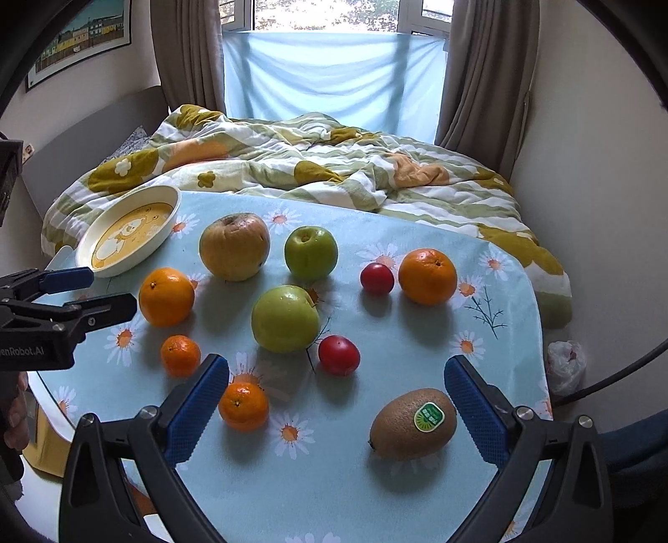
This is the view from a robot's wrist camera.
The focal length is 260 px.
What is the true 3D distance from the spot at pixel x=230, y=77 to the spot at pixel x=477, y=384, in m?
=> 1.817
What's the depth to the spot at pixel x=347, y=318, in m?
=> 0.235
Which is nearest the camera out of the spot at pixel x=230, y=77 and the spot at pixel x=409, y=238?
=> spot at pixel x=409, y=238
The spot at pixel x=228, y=355 is how far from the camera, in m?
=> 0.205
Is the distance from the camera to the spot at pixel x=477, y=384 greater than the distance to the spot at pixel x=456, y=134? Yes or no?
=> No.
Please verify whether the lens is less than 0.3 m from the spot at pixel x=294, y=490. Yes or no?
=> Yes.
Estimate how far the spot at pixel x=456, y=134 lies from the spot at pixel x=228, y=355 in the physical scene. Give it in m.
=> 1.386
Estimate, in the real 3D scene, the distance from the spot at pixel x=409, y=238 to the spot at pixel x=294, y=490. Give it in m.
=> 0.295
